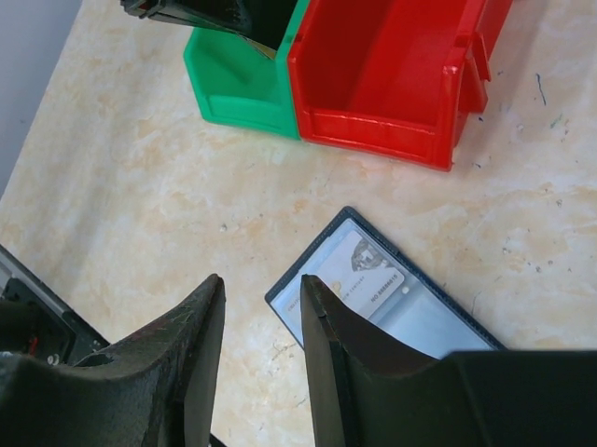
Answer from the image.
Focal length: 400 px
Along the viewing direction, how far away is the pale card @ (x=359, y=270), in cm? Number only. 29.4
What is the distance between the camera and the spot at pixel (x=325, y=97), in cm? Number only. 31.4
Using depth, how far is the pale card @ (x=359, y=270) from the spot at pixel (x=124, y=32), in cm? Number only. 51.5
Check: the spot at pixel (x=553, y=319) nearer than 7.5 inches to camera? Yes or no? No
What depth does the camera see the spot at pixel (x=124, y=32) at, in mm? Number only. 573
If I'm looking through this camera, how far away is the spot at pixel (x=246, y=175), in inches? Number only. 15.2
